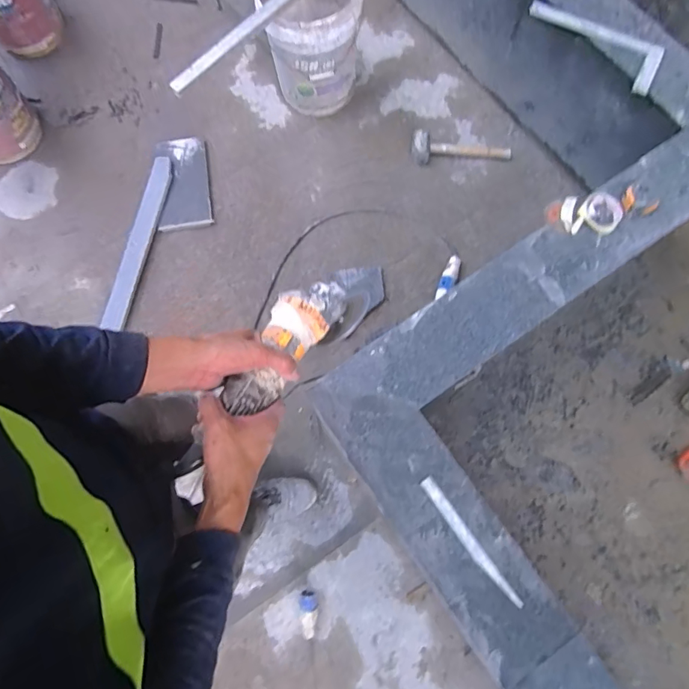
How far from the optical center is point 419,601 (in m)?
1.323

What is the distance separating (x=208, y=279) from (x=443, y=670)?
4.571ft

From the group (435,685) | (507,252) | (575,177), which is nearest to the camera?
(507,252)

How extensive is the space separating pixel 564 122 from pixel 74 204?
1.759 m

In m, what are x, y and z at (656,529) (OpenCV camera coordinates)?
(1.041, 0.618, 1.552)

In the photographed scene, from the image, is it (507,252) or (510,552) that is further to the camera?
(507,252)

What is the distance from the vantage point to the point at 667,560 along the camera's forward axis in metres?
1.524

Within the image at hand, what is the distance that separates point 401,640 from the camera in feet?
4.311

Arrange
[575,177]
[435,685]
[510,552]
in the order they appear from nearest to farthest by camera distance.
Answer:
[510,552]
[435,685]
[575,177]

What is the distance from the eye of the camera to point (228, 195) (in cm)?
171.7

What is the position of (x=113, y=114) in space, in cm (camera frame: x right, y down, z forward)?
(-91.4, -91.1, 184.2)

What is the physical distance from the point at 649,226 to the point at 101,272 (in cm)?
168.5

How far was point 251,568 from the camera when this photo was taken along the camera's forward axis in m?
1.352

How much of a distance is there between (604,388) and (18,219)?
2.237 m

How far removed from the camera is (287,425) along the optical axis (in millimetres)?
1440

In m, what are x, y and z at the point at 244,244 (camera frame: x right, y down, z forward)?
(-0.352, -0.354, 1.645)

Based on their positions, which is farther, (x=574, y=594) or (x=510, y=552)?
(x=574, y=594)

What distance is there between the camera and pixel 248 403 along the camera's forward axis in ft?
1.790

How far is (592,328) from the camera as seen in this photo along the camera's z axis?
1726mm

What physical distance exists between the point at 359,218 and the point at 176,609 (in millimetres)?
1431

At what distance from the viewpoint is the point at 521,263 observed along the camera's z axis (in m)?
1.100

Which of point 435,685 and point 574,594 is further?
point 574,594

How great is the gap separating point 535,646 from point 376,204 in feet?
4.382
